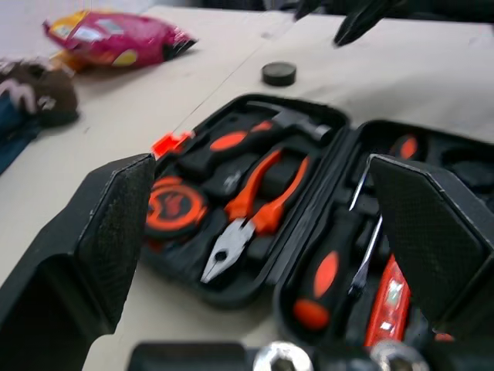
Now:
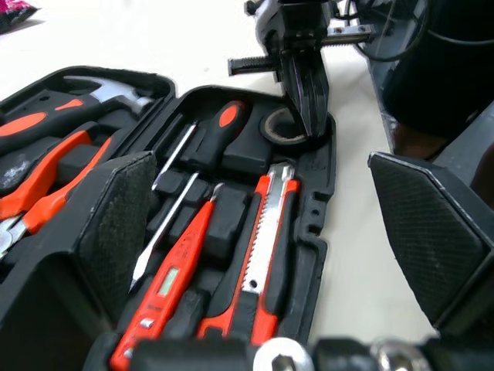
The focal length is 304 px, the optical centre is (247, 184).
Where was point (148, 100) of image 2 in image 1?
[327, 129]
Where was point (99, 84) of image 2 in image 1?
[278, 111]
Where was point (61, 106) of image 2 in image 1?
[254, 128]
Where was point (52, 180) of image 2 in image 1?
[256, 190]
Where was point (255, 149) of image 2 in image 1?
hidden
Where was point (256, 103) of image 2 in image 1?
[431, 137]
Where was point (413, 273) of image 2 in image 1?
on the gripper
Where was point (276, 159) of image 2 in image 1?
hidden
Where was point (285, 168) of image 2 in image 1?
hidden
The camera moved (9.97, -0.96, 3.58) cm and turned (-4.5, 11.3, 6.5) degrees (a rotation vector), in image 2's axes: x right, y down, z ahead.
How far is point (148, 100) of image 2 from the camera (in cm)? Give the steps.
Match in image 1: (327, 129)
Lens distortion: small
Corrected for the turn = (327, 129) rotated by (4.5, -11.3, -6.5) degrees = (258, 101)
Parallax in x = 258 - 148 = 110 px
Pixels from centre = 258 - 247 = 11 px
Depth = (focal length · move right - pixels from centre · move ahead) / parallax = (304 · 9.97 - 11 · 3.58) / 110 = (3030.88 - 39.38) / 110 = 2991.5 / 110 = 27.2 cm
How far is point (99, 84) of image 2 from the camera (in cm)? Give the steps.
Match in image 1: (278, 111)
Lens distortion: small
Corrected for the turn = (278, 111) rotated by (4.5, -11.3, -6.5) degrees = (208, 85)
Parallax in x = 208 - 99 = 109 px
Pixels from centre = 208 - 247 = -39 px
Depth = (focal length · move right - pixels from centre · move ahead) / parallax = (304 · 9.97 - (-39) · 3.58) / 109 = (3030.88 - (-139.62)) / 109 = 3170.5 / 109 = 29.1 cm
